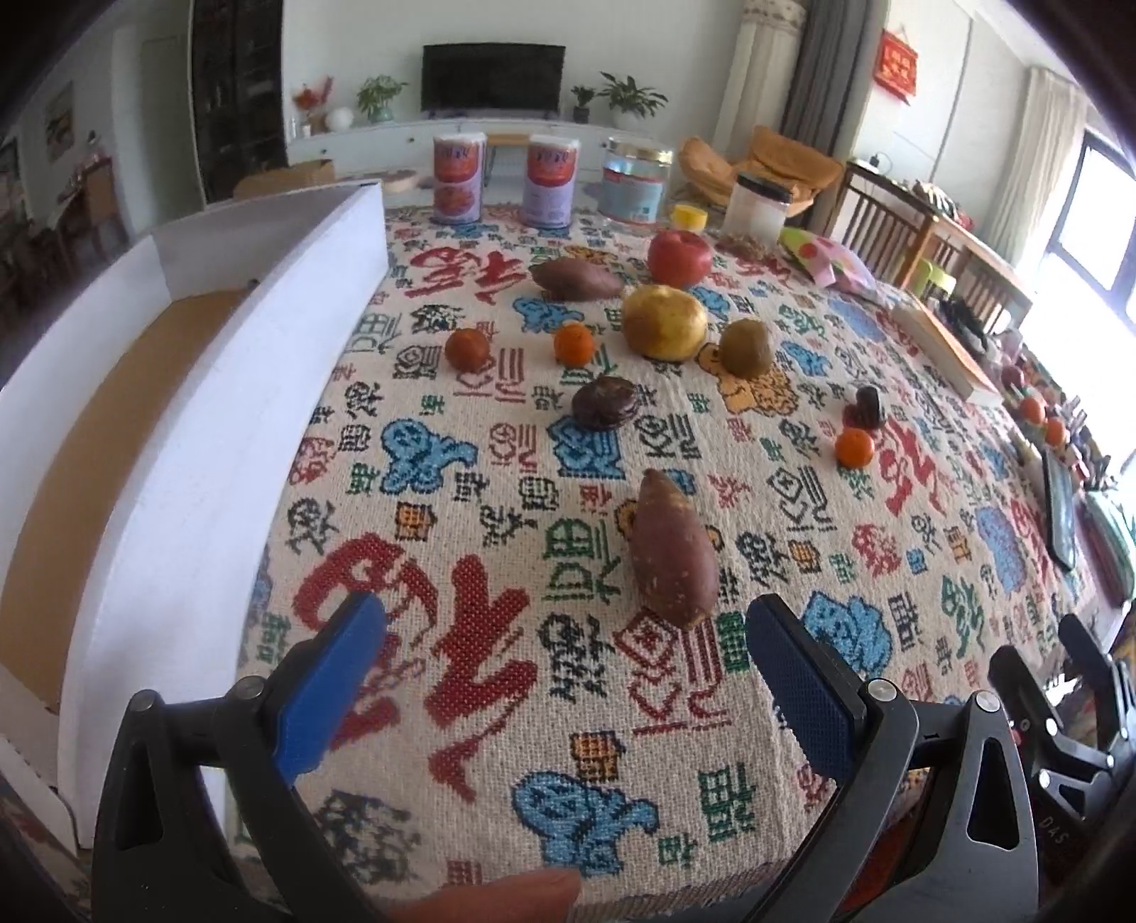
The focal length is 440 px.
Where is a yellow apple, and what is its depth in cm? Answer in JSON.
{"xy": [664, 320], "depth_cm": 29.5}
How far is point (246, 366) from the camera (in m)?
0.17
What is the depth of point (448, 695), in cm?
16.8
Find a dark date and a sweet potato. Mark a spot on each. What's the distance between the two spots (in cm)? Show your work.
Dark date: pixel (605, 402), depth: about 25.8 cm
Sweet potato: pixel (672, 551), depth: about 18.6 cm
Offset in the image plane: about 7.9 cm
Depth offset = 25.8 - 18.6 = 7.2 cm
Distance = sqrt(offset in the image plane^2 + depth offset^2) = sqrt(7.9^2 + 7.2^2) = 10.7 cm
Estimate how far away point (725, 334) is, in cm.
32.1
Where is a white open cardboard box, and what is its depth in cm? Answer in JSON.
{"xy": [214, 398], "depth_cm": 14.4}
